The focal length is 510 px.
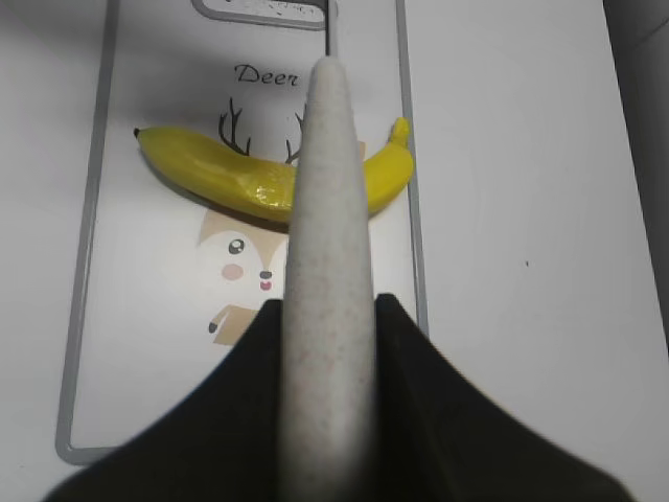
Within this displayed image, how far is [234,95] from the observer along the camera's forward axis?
0.38 meters

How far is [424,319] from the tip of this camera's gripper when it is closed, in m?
0.24

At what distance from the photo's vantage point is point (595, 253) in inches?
15.50

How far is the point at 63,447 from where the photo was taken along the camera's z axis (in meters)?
0.29

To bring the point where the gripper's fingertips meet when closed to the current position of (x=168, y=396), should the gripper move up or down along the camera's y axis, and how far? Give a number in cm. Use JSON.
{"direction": "down", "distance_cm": 7.3}

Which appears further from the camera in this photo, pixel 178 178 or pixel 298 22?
pixel 298 22

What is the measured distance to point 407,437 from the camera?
0.07m

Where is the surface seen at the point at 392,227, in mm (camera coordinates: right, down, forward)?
(40, -3, 369)

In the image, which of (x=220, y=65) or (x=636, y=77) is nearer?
(x=220, y=65)

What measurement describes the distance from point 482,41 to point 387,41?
83mm

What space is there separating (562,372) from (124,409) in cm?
28.9

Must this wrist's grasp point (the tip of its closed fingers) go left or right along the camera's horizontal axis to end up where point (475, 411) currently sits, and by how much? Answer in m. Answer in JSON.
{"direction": "right", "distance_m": 0.021}

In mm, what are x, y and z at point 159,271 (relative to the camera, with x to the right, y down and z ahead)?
(-114, 25, 330)

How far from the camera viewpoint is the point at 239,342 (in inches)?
3.76

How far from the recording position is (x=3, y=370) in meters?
0.30

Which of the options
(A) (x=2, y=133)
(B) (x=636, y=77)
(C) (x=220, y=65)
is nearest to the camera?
(A) (x=2, y=133)

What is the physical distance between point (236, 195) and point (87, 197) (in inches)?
3.93

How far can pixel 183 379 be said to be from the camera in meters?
0.31

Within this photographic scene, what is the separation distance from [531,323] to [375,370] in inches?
12.02

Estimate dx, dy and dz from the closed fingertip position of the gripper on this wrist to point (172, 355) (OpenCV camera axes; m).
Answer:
(-0.099, 0.050, 0.195)

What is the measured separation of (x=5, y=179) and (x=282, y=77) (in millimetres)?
199

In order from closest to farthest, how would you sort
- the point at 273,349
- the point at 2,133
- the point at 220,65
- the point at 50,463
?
the point at 273,349, the point at 50,463, the point at 2,133, the point at 220,65

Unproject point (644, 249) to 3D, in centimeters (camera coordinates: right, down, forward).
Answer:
(24.1, 1.4, 40.5)

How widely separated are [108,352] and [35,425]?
5.4cm

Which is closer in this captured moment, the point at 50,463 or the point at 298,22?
the point at 50,463

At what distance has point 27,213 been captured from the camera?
32.9cm

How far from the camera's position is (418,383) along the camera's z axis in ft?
0.27
